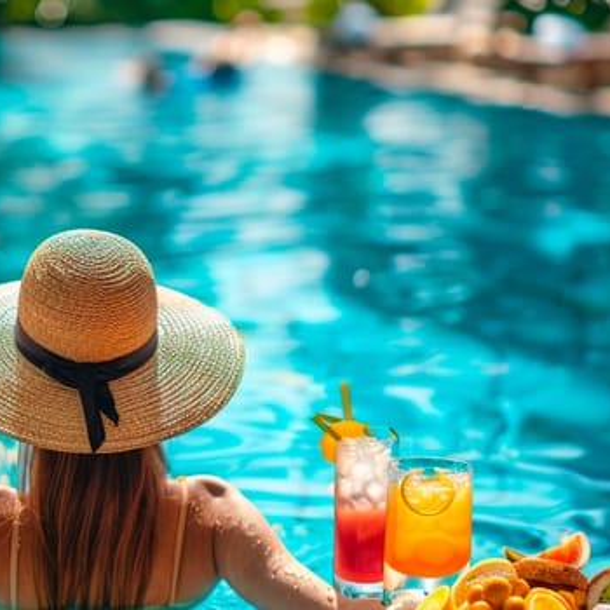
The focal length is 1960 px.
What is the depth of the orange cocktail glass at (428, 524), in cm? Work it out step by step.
Edge pixels: (432, 457), (427, 593)
Physical size: about 19.8 cm
Size in pixels = sqrt((432 - 427)^2 + (593 - 457)^2) = 136 px
Depth = focal length * physical size / size in pixels = 1960 * 19.8 / 136 = 285.4 cm
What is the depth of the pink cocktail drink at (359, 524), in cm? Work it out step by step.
Edge pixels: (364, 436), (358, 602)
Physical size: about 25.1 cm
Size in pixels = sqrt((364 - 358)^2 + (602 - 436)^2) = 166 px
Depth = focal length * physical size / size in pixels = 1960 * 25.1 / 166 = 296.4 cm
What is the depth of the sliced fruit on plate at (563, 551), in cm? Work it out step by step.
Edge pixels: (536, 554), (590, 553)
Physical size: about 7.8 cm
Size in pixels = sqrt((590 - 536)^2 + (554 - 553)^2) = 54 px
Depth = focal length * physical size / size in pixels = 1960 * 7.8 / 54 = 283.1 cm
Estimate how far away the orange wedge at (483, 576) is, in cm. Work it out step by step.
Edge pixels: (456, 581), (517, 578)
Physical size: about 8.1 cm
Size in pixels = sqrt((517 - 456)^2 + (581 - 578)^2) = 61 px
Depth = focal length * physical size / size in pixels = 1960 * 8.1 / 61 = 260.3 cm
